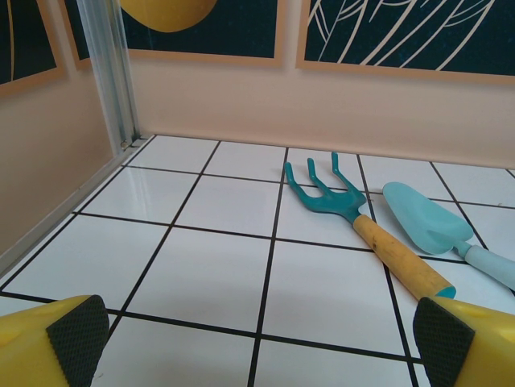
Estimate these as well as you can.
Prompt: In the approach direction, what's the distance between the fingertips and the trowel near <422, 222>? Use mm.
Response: ~194 millimetres

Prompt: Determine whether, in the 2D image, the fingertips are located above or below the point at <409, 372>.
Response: above

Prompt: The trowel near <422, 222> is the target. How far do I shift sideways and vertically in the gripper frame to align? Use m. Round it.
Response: right by 0.16 metres and down by 0.09 metres

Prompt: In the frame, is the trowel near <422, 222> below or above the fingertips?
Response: above

